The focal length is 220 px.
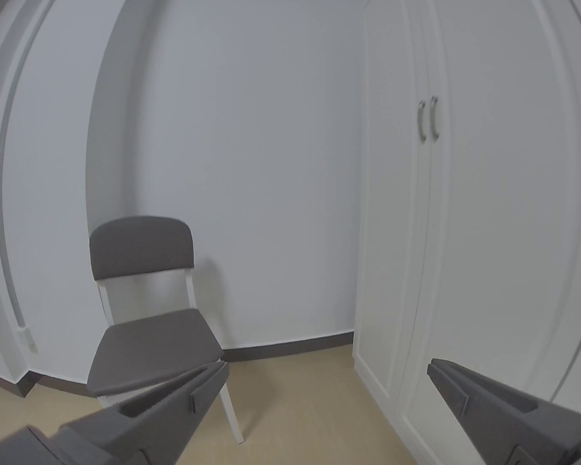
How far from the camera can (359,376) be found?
89.7 cm

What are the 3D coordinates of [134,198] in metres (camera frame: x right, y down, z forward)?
(-0.728, -0.170, 0.920)

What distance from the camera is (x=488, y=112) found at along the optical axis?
28.7cm

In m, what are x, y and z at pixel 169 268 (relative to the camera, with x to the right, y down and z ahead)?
(-0.464, 0.126, 0.777)

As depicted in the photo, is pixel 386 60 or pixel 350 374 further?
pixel 350 374

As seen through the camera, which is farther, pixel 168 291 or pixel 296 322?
pixel 296 322

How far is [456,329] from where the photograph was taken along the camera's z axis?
0.371 m

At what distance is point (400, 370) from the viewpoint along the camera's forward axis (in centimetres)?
56.3

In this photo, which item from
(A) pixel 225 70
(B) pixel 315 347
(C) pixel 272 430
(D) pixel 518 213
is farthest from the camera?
(B) pixel 315 347

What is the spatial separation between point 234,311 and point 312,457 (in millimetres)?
738

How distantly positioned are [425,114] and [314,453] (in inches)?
43.90

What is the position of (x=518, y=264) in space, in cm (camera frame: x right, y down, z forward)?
(38.2, 4.3, 24.3)

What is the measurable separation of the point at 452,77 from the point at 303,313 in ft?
3.728

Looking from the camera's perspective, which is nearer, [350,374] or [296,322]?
[350,374]

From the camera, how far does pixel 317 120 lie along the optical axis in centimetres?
100.7

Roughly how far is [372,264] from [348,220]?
357mm

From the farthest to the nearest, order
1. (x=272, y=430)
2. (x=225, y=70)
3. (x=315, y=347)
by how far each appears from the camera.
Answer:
1. (x=315, y=347)
2. (x=225, y=70)
3. (x=272, y=430)

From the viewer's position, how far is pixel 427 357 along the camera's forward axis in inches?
17.72

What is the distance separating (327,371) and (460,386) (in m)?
1.125

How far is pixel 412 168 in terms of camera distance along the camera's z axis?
540mm

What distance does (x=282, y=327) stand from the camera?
3.608 ft

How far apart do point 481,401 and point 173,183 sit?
3.671 feet

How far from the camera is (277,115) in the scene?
0.977 meters
